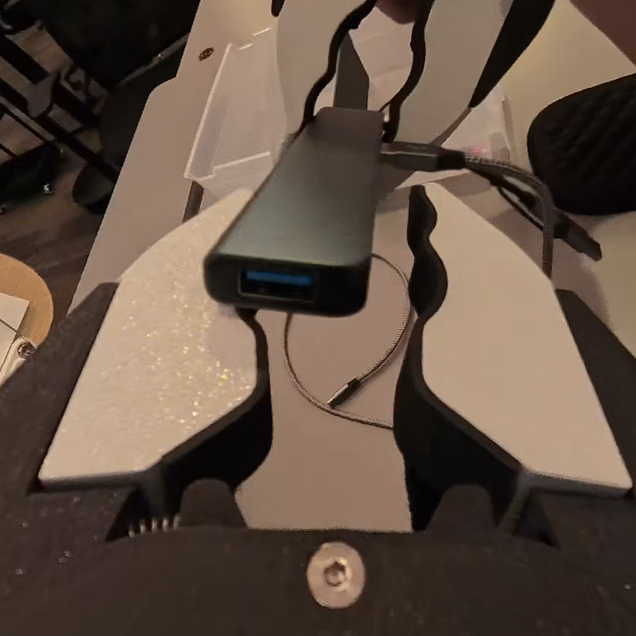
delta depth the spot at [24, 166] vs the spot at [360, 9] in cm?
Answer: Around 232 cm deeper.
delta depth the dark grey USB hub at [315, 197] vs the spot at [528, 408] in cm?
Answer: Around 3 cm deeper.
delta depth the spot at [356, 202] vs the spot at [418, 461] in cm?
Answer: Around 2 cm deeper.
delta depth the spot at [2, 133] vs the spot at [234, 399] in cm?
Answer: Around 309 cm deeper.
